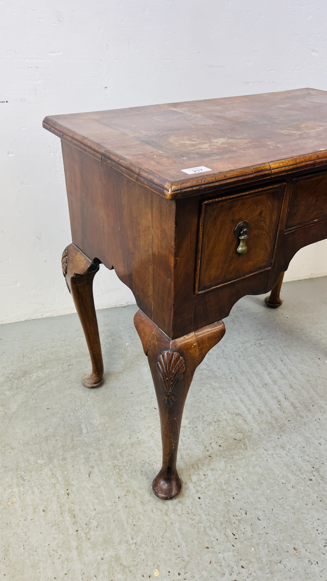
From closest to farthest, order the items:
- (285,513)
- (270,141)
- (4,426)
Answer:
1. (270,141)
2. (285,513)
3. (4,426)

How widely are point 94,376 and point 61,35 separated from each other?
1.14 meters

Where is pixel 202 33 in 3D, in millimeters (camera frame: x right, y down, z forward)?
(144, -943, 1664)

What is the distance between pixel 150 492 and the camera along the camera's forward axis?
1219 mm

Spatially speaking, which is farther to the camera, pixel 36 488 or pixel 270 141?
pixel 36 488

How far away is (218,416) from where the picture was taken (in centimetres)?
146

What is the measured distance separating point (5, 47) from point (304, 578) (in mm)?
1717

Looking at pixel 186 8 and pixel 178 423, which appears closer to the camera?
pixel 178 423

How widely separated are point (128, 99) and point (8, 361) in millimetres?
1067

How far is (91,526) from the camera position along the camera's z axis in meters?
1.13

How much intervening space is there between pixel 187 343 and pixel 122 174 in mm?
373

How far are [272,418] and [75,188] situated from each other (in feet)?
3.06

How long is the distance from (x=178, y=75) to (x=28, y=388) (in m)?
1.26

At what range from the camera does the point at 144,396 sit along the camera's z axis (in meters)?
1.53

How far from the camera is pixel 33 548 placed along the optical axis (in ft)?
3.54

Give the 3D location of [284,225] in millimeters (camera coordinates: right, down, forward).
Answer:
(268, -143, 1001)

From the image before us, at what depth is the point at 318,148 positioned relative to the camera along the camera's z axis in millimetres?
931

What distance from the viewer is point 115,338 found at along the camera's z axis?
5.96ft

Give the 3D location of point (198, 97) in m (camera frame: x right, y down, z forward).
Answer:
(0.14, -0.75, 1.77)

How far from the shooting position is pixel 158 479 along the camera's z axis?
1201mm

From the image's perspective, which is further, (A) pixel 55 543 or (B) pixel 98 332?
(B) pixel 98 332

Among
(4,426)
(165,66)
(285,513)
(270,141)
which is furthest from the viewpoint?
(165,66)

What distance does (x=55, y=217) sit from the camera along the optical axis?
1776 mm
